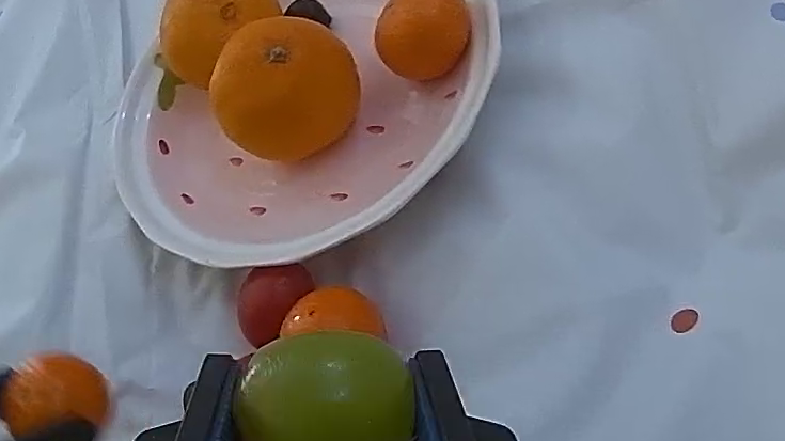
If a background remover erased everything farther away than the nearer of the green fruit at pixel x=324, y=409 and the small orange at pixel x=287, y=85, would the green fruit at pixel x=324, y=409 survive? yes
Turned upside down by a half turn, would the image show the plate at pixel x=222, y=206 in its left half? no
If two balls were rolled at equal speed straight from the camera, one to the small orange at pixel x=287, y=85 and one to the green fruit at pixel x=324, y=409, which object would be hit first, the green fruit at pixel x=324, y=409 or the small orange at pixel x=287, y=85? the green fruit
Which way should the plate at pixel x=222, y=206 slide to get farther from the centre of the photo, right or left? left
